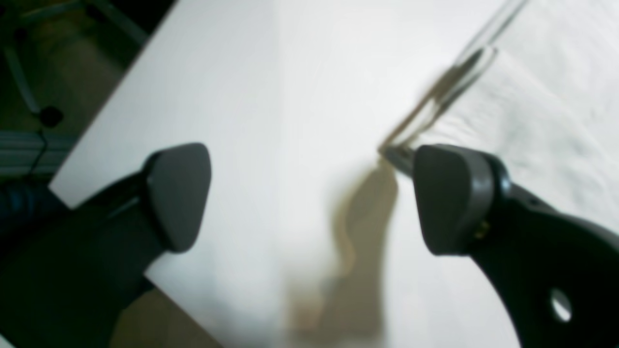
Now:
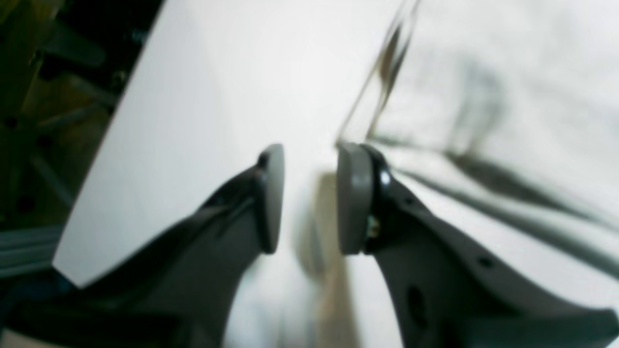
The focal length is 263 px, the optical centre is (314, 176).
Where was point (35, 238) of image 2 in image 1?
[5, 143]
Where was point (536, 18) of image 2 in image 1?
[599, 86]
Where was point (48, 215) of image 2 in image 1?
[3, 112]
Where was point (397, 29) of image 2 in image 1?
[477, 54]
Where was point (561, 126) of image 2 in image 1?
[586, 190]
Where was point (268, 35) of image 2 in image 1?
[347, 16]
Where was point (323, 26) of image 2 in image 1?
[405, 26]
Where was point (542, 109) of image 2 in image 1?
[577, 171]
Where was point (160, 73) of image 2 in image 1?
[217, 19]
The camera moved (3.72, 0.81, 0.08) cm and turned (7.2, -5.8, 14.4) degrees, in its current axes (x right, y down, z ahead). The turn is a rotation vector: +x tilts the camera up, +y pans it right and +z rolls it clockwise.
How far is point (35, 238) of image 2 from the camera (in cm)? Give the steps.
Same point in image 1: (5, 143)
Lens distortion: too large to triangulate
Depth ≈ 34.3 cm
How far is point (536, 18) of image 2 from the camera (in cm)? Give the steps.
Same point in image 1: (599, 86)
Lens distortion: too large to triangulate
Depth ≈ 11.6 cm
